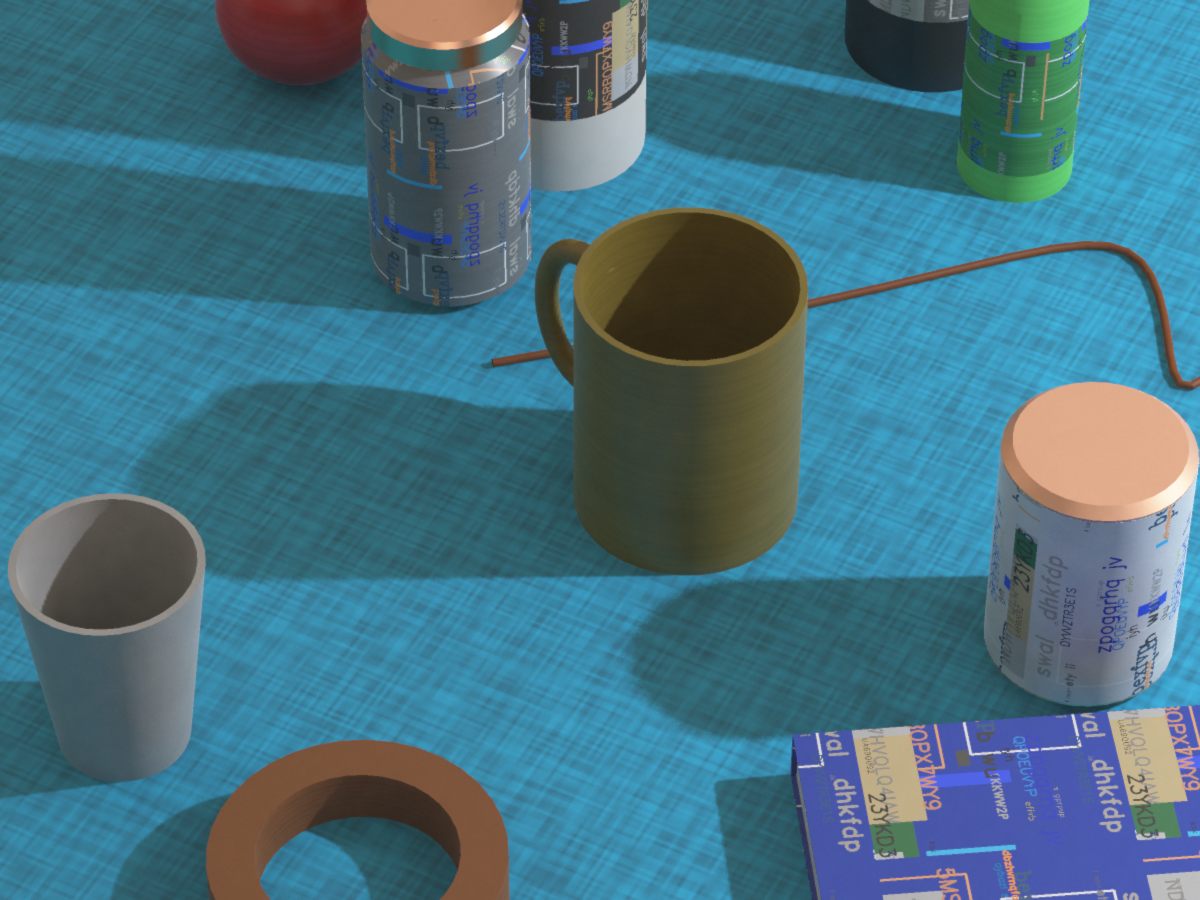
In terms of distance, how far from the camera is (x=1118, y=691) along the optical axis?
67.92 inches

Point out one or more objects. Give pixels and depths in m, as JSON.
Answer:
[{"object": "mug", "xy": [680, 425], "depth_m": 1.724}, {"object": "can", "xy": [1089, 542], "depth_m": 1.665}]

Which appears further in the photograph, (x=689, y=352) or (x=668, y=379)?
(x=689, y=352)

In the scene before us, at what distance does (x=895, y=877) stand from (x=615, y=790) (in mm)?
122

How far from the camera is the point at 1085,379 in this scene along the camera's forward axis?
1863 mm

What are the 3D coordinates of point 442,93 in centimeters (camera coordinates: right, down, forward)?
(-6.3, -14.3, 180.3)

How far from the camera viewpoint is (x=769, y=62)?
200.8 cm

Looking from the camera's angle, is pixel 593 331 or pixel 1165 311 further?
pixel 1165 311

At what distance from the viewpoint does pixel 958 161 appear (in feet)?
6.409

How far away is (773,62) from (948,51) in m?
0.082

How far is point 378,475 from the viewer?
182.2 centimetres

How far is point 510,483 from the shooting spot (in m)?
1.819

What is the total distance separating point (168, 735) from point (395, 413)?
0.694 feet

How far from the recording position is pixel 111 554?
169.7 cm

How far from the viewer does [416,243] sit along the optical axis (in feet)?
6.113

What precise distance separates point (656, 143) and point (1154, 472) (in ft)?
1.241

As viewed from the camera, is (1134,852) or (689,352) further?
(689,352)

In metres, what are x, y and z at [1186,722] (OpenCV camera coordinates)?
(0.222, 0.103, 1.696)
